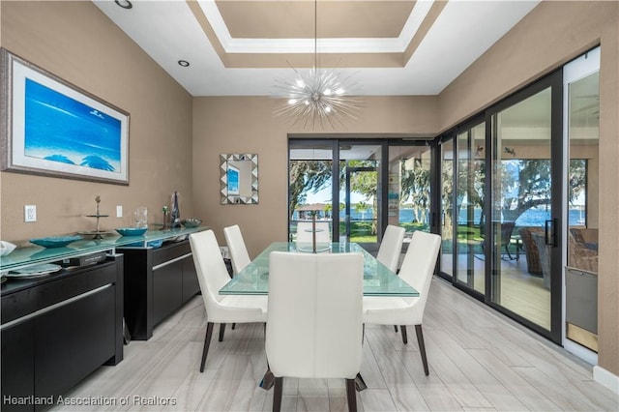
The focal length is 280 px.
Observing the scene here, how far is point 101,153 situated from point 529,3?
13.2ft

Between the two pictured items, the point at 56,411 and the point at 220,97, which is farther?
the point at 220,97

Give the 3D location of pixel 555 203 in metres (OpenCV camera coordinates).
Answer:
(2.12, -0.02, 2.40)

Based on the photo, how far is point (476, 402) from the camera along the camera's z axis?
1708 mm

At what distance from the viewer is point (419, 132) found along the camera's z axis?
179 inches

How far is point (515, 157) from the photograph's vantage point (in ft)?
9.71

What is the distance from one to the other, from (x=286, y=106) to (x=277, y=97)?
0.22 metres

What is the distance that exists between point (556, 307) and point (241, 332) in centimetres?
282

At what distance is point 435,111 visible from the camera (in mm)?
4496

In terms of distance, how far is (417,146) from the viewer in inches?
194

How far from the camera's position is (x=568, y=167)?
2336 millimetres

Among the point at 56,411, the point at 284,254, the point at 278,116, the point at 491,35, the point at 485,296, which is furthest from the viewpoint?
the point at 278,116

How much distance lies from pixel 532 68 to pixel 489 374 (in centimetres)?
263

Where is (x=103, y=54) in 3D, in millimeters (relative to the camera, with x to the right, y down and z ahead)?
(-1896, -1396, 2570)

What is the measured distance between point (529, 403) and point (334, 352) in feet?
4.54

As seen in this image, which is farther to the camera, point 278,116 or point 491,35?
point 278,116

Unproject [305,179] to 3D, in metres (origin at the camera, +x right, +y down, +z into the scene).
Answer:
(-0.08, -0.48, 5.02)

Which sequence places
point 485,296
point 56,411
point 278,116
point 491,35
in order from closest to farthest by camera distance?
point 56,411, point 491,35, point 485,296, point 278,116

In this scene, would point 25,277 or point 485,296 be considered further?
point 485,296

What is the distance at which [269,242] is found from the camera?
456 cm

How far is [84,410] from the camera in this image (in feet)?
5.31

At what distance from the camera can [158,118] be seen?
11.5 feet

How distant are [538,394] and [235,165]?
425 cm
